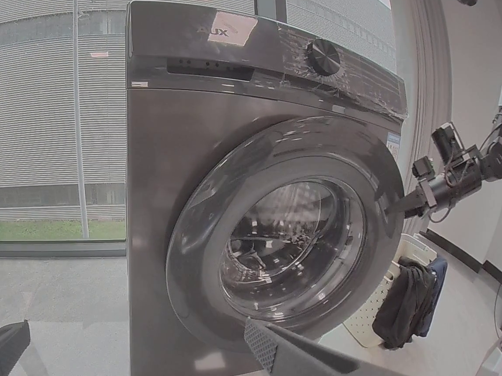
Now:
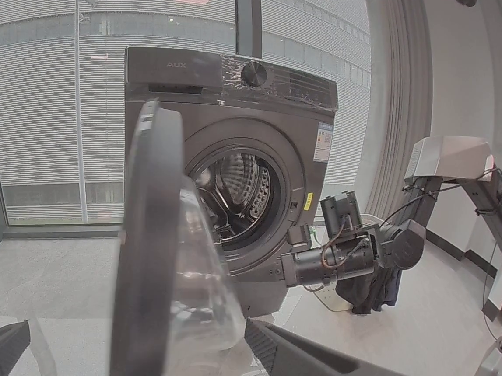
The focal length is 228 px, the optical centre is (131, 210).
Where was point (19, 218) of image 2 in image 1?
[8, 234]
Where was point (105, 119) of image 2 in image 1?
[106, 119]
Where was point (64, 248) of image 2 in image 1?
[57, 270]
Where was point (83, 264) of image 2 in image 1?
[79, 293]
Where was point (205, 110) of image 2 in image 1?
[255, 107]
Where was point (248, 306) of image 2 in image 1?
hidden
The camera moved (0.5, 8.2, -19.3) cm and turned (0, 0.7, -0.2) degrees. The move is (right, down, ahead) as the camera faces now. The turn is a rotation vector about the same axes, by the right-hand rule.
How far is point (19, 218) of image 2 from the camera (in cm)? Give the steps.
Same point in image 1: (8, 234)
Lens distortion: too large to triangulate
Depth ≈ 137.5 cm
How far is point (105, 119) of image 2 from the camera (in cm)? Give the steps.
Same point in image 1: (106, 119)
Lens distortion: small
Corrected for the turn = (106, 119) rotated by (0, -0.7, 0.2) degrees = (103, 119)
Parallax in x = 103 − 105 = -2 px, too small to triangulate
Depth ≈ 117.5 cm
